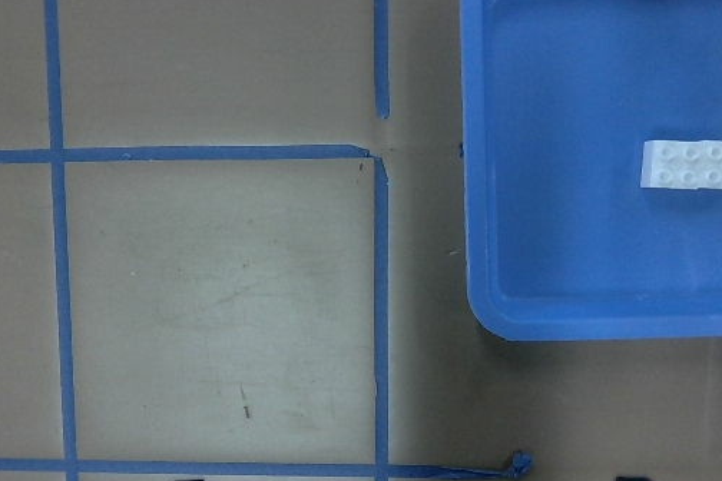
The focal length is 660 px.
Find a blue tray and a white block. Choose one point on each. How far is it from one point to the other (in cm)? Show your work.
Blue tray: pixel (608, 45), depth ≈ 46.0 cm
White block: pixel (712, 165), depth ≈ 44.9 cm
Offset in the image plane ≈ 10.8 cm
Depth offset = 46.0 − 44.9 = 1.1 cm
Straight-line distance = √(offset in the image plane² + depth offset²) = √(10.8² + 1.1²) = 10.9 cm
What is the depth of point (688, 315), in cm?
44.6
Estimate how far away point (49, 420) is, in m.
0.513
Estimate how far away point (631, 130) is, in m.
0.465
